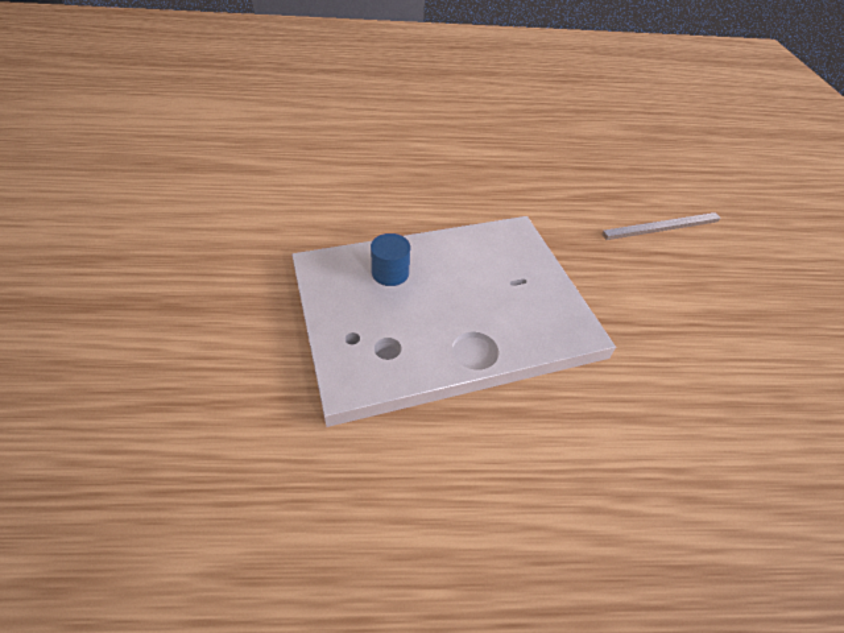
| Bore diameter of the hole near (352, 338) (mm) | 11 mm |
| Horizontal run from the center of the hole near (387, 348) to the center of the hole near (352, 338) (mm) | 26 mm |
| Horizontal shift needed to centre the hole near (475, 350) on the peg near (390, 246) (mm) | 96 mm |
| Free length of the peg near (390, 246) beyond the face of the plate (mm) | 28 mm |
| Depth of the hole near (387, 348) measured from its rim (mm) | 12 mm |
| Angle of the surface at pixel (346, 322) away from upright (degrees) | 90° |
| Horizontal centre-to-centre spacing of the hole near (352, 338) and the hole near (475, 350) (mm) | 86 mm |
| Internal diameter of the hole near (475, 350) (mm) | 33 mm |
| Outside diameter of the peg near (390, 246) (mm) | 30 mm |
